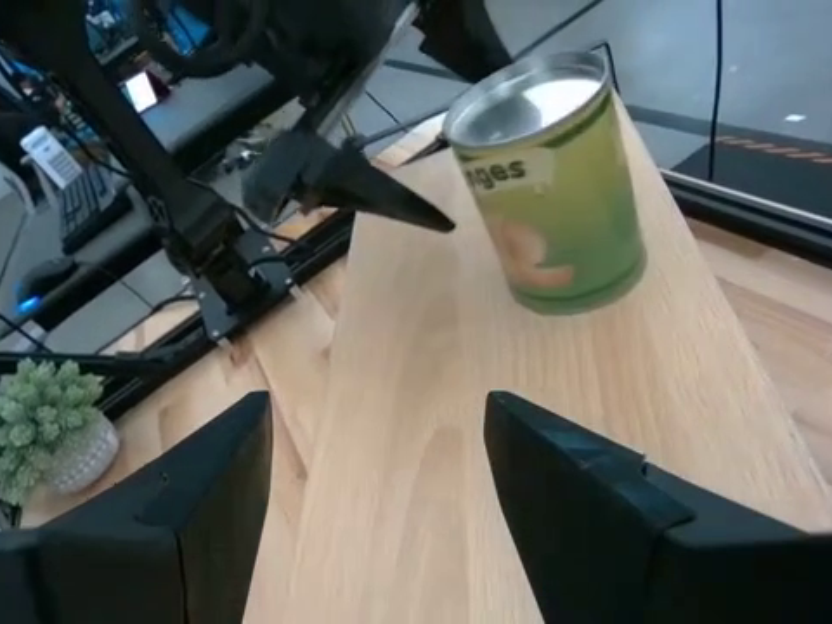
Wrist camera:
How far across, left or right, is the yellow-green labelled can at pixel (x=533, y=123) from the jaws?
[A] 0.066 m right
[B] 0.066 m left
A
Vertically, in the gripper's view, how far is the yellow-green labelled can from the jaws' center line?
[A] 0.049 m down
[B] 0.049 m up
B
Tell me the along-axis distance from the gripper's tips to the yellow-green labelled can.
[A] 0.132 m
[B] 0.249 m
A
